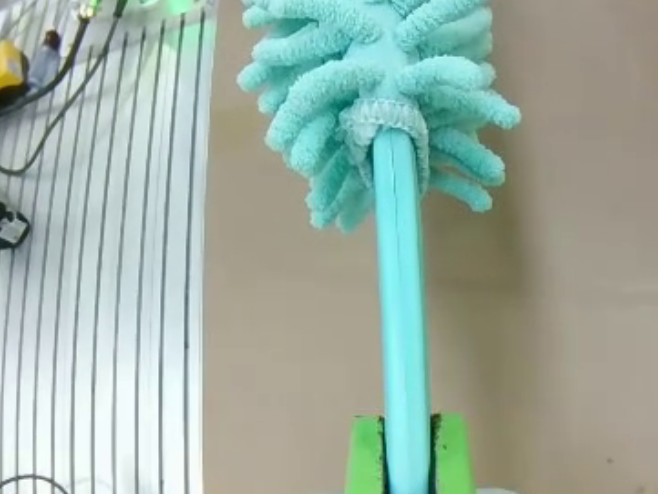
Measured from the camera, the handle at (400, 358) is 14 centimetres away.
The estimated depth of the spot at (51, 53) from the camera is 85 centimetres.
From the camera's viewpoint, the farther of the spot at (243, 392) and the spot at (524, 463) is the spot at (243, 392).
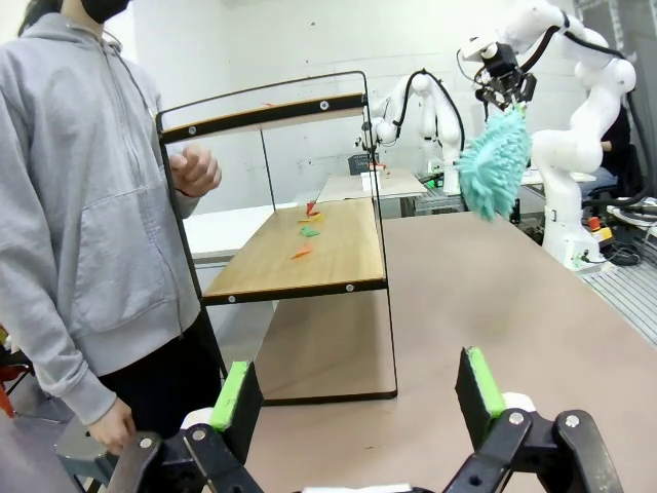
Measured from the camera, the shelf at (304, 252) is 47 centimetres away.
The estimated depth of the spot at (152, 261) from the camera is 53 centimetres.
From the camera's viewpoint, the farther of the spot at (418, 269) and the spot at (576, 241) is the spot at (576, 241).
